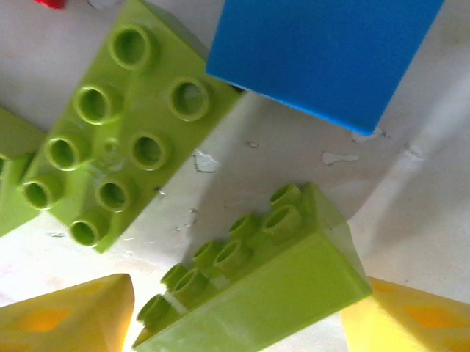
[request] Give me the in-plane correction for aiming the gripper at the flat green lego at x=125, y=125.
[reply] 2.8 centimetres left, 5.4 centimetres up
[request] Q: lateral offset of the lime green lego at x=257, y=293 from the end effector's fingertips.
[reply] 0.5 centimetres right
